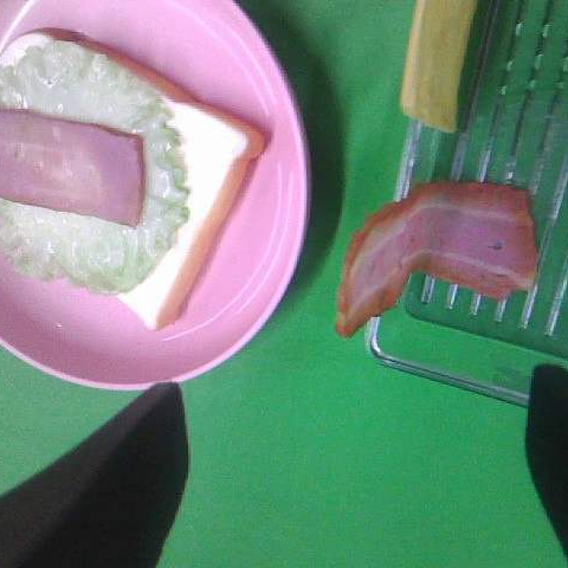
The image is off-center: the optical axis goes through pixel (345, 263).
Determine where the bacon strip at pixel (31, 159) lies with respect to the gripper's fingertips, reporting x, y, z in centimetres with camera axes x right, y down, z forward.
(-14.4, -7.9, 15.3)
